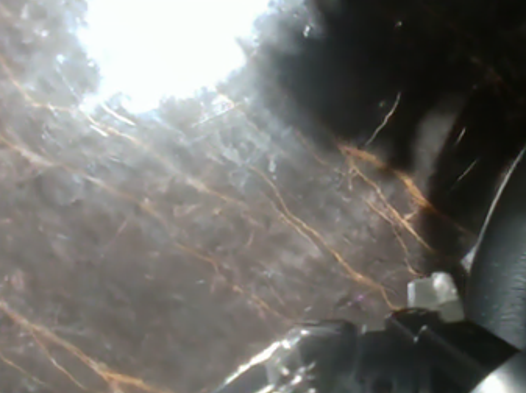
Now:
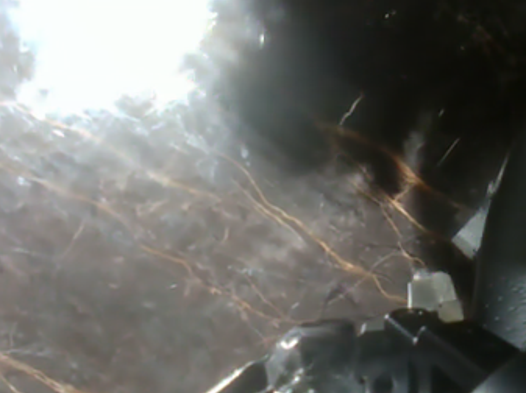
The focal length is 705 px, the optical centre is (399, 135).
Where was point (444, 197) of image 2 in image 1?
[450, 220]
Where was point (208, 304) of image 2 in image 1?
[230, 301]
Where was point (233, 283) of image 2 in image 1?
[254, 283]
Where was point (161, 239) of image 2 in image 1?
[193, 239]
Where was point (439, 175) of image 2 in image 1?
[447, 201]
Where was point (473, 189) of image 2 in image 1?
[477, 217]
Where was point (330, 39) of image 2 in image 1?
[356, 72]
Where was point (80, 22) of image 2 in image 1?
[140, 44]
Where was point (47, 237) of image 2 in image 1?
[95, 230]
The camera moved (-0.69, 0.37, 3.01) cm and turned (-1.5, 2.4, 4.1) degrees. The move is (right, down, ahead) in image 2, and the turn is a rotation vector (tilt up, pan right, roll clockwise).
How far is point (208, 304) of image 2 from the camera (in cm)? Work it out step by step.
Same point in image 1: (230, 301)
Lens distortion: small
Corrected for the turn = (230, 301) rotated by (1.5, -2.4, -4.1) degrees = (211, 296)
Shift in y = 296 - 304 = -8 px, too small to triangulate
Depth by eye: about 28.5 cm
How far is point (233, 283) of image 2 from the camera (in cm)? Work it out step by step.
Same point in image 1: (254, 283)
Lens distortion: small
Corrected for the turn = (254, 283) rotated by (1.5, -2.4, -4.1) degrees = (234, 276)
Shift in y = 276 - 283 = -7 px, too small to triangulate
Depth by eye: about 28.5 cm
